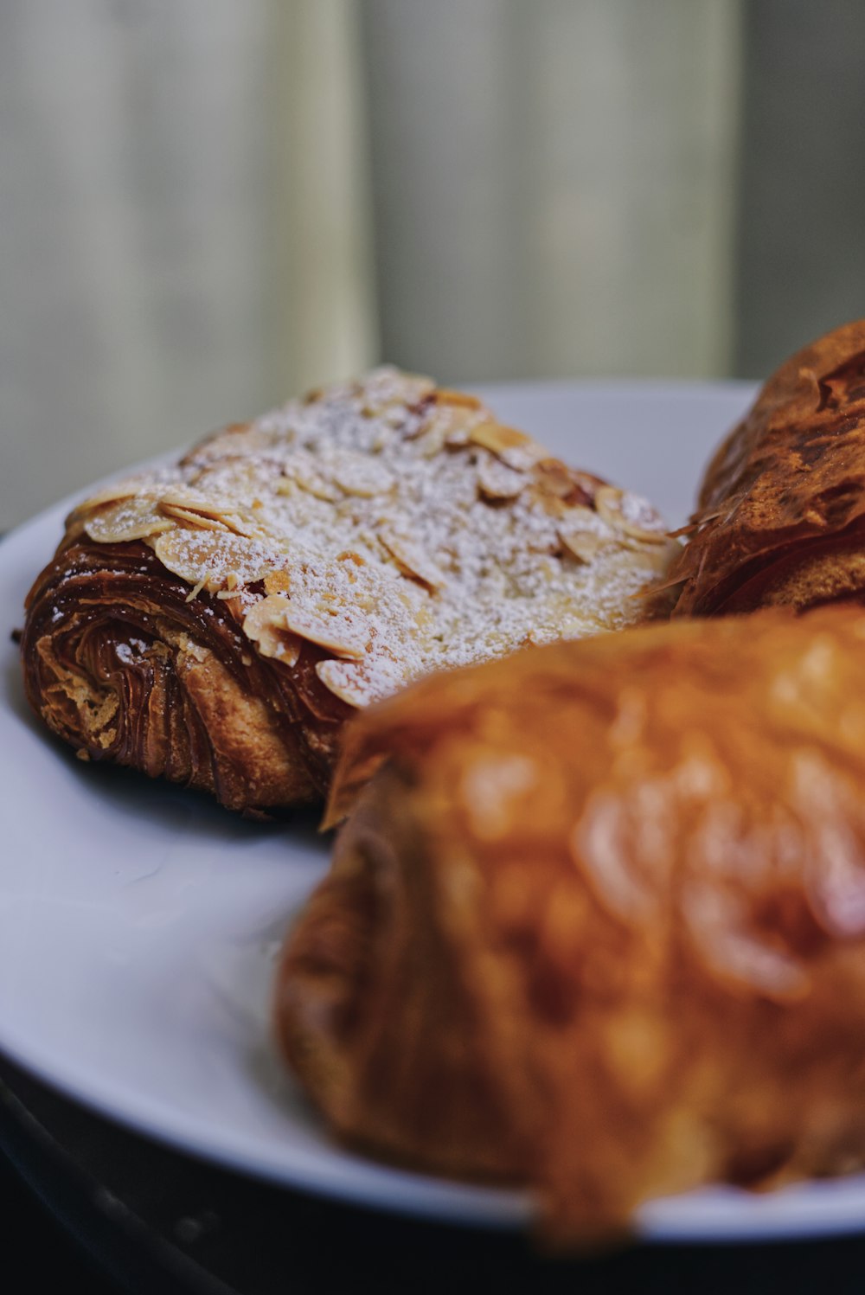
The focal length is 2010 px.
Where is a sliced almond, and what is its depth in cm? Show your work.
Pixel: (210, 557)
Endpoints: (150, 545), (271, 566)
Size in the image = √((271 - 150)² + (566 - 545)²) = 123 px
True size ≈ 2.0 cm
Distance = focal length × true size / size in the image = 2010 × 2.0 / 123 = 32.7 cm
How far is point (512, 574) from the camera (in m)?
0.352
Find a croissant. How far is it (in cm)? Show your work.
Pixel: (317, 580)
Endpoints: (28, 674), (638, 497)
Size in the image = √((638 - 28)² + (674 - 497)²) = 635 px
True size ≈ 10.6 cm
Distance = focal length × true size / size in the image = 2010 × 10.6 / 635 = 33.6 cm
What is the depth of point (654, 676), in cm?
25.5
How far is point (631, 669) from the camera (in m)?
0.256
